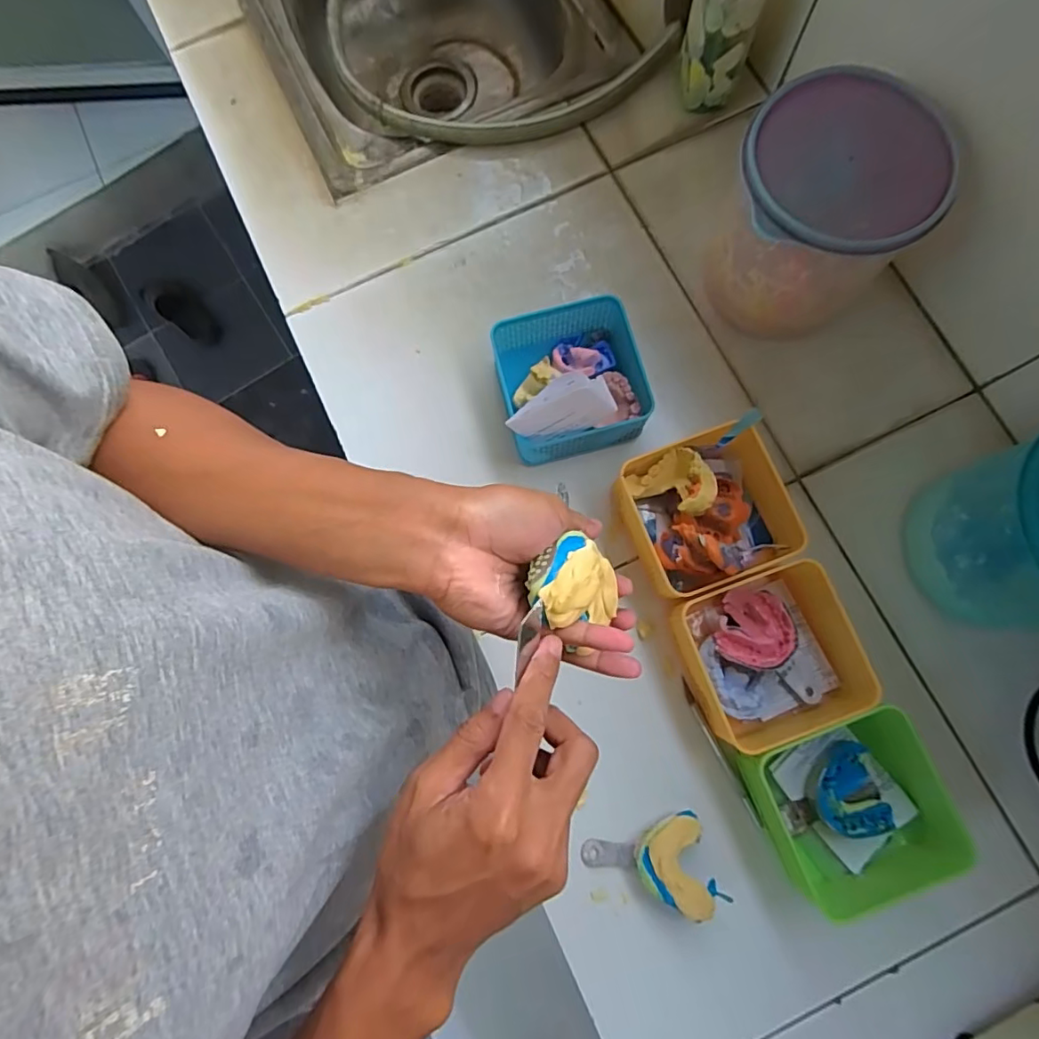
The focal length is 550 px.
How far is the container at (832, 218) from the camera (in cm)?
50.8
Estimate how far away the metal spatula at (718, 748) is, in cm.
49.9
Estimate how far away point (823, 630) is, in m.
0.458
